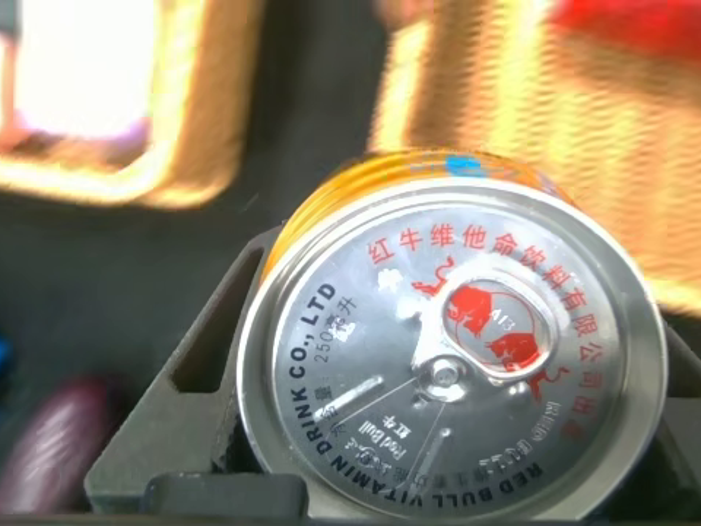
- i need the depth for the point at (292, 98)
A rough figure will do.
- 27 cm
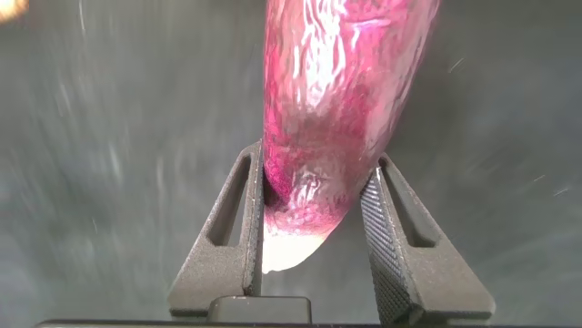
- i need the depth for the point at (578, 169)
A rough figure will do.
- 21 cm
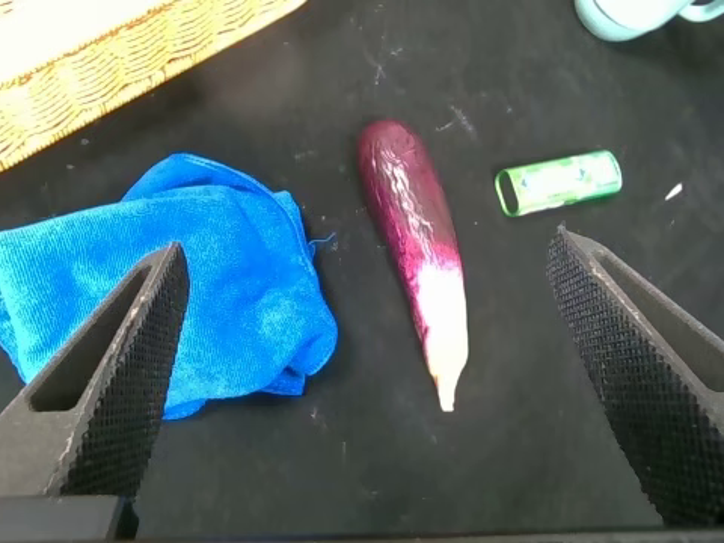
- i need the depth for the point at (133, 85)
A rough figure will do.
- 28 cm
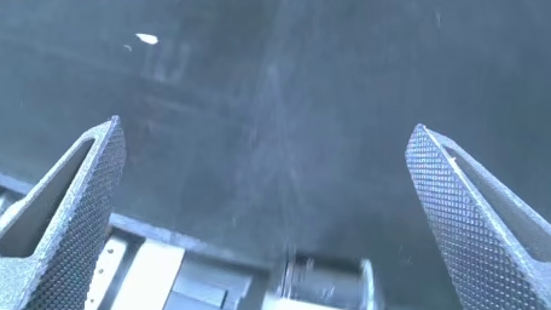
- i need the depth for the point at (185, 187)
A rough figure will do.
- 39 cm
